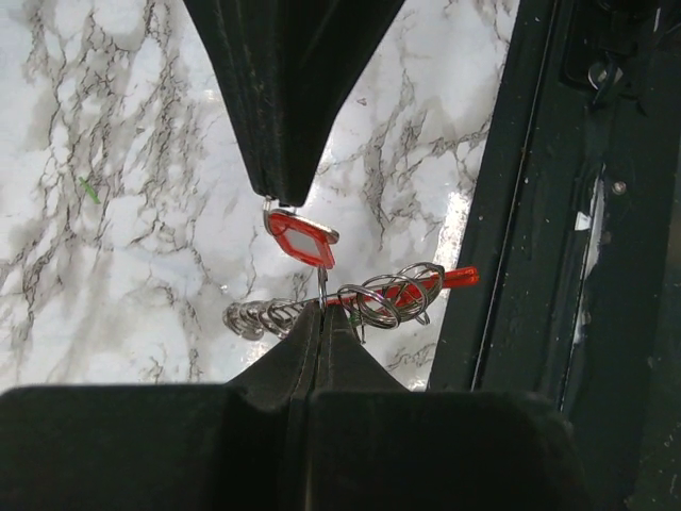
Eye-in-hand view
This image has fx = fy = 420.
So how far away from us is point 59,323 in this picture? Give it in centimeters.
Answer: 30.6 centimeters
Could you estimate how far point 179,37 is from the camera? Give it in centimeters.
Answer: 35.3 centimeters
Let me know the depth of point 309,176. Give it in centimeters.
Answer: 11.9 centimeters
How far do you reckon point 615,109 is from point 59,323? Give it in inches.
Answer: 18.9 inches
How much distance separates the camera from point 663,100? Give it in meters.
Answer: 0.355 meters
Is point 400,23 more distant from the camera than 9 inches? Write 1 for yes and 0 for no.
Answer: 1
